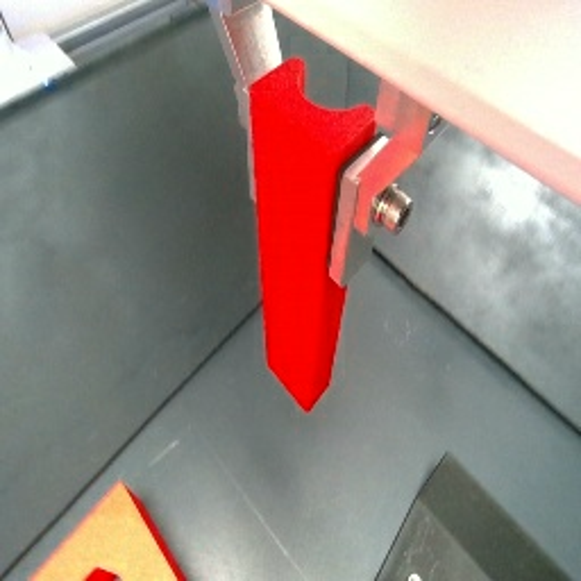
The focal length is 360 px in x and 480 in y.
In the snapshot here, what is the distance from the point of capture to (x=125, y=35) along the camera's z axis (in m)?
0.71

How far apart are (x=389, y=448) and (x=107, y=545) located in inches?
9.30

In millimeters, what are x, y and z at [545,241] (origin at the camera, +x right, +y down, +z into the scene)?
(257, -38, 346)

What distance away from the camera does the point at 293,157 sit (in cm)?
12.8

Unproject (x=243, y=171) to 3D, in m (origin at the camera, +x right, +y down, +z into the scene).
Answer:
(-0.041, -0.093, 0.363)

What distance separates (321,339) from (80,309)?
20.9 centimetres

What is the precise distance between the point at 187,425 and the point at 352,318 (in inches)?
7.45

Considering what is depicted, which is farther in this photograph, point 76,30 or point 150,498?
point 76,30

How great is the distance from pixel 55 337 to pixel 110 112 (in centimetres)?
14.3

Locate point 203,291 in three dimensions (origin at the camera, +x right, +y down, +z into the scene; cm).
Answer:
(-7.8, -0.1, 34.5)

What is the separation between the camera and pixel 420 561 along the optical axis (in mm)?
283

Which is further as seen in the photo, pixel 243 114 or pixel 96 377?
pixel 96 377

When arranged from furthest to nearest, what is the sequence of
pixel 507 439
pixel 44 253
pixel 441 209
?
pixel 441 209
pixel 507 439
pixel 44 253

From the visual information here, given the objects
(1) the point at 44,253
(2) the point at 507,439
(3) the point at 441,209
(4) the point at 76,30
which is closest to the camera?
(1) the point at 44,253

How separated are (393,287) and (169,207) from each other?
253 mm

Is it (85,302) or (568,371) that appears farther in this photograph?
(568,371)

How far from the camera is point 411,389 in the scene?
35.6 cm

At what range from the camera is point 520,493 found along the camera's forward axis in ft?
1.04

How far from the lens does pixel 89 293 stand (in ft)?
0.95

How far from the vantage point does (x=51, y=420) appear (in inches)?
10.93

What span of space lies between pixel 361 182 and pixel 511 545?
11.00 inches

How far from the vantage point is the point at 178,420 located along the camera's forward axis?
330 mm

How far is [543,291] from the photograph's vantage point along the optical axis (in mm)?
347
